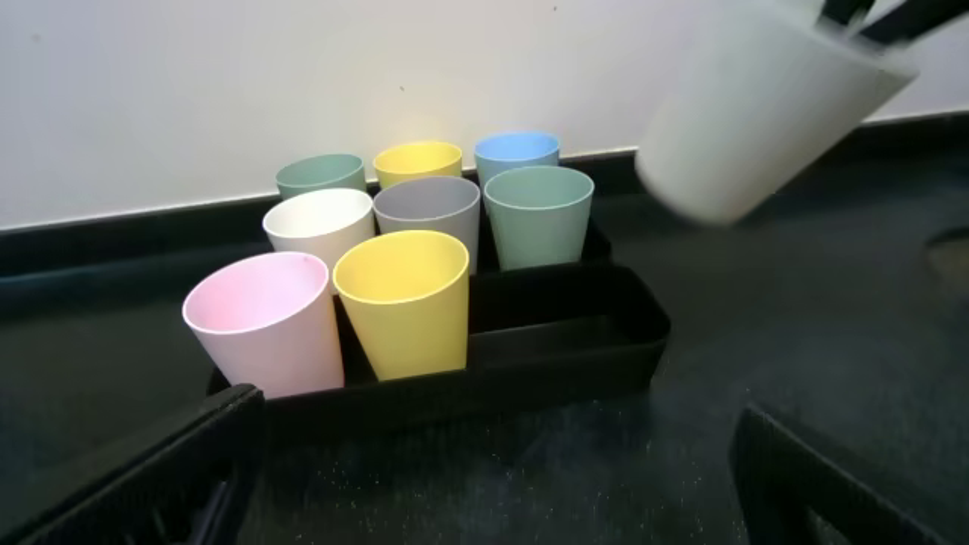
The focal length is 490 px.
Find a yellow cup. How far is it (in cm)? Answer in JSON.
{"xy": [401, 271], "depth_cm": 30.1}
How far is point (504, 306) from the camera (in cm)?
34.1
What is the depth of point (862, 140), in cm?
52.8
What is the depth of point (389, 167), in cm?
44.6
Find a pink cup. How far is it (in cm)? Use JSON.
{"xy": [258, 311], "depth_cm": 29.6}
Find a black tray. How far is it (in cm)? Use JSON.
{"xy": [570, 323], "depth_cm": 35.0}
